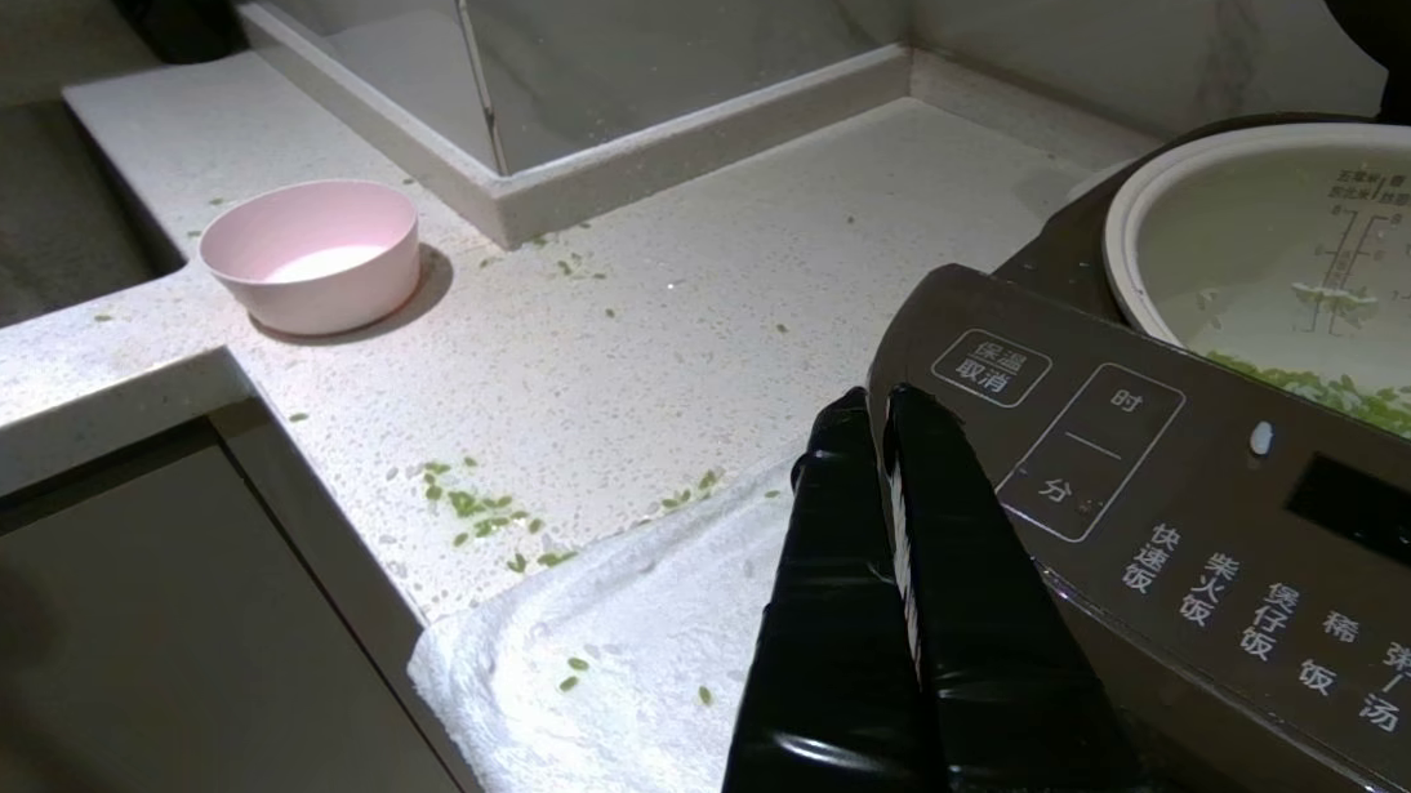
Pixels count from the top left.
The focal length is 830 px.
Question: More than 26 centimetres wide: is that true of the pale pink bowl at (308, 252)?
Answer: nope

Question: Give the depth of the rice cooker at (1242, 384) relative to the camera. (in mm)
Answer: About 173 millimetres from the camera.

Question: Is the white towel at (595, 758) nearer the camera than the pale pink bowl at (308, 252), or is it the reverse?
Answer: The white towel is nearer.

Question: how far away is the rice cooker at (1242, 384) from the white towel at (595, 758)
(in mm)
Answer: 252 millimetres or so.

